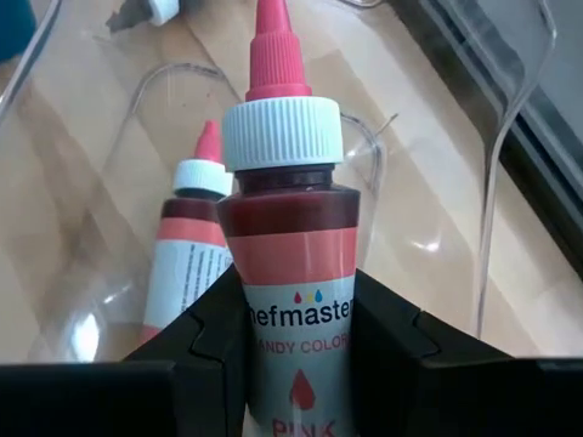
Input: What's the depth of the white cap at column 281, row 129 in this frame? Answer in mm.
Output: 78mm
Input: how long the white cap at column 281, row 129 is? Answer in mm.
Output: 25mm
Input: How wide is the white cap at column 281, row 129 from the gripper's point of view? Answer in mm.
Output: 13mm
Input: Depth estimate for the bottle at column 289, row 217, please. Answer in mm.
Output: 76mm
